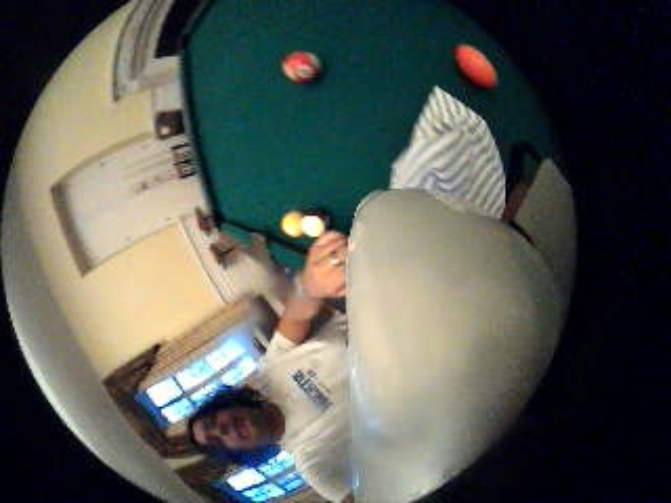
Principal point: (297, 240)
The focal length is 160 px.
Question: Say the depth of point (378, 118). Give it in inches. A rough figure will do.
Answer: 7 in.

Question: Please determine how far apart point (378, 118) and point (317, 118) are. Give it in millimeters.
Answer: 109 mm.

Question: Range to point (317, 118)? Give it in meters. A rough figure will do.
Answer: 0.24 m.

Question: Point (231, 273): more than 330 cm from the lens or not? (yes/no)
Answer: No.

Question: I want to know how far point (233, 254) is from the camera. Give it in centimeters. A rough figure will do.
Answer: 250 cm.

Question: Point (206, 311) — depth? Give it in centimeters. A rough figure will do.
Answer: 211 cm.

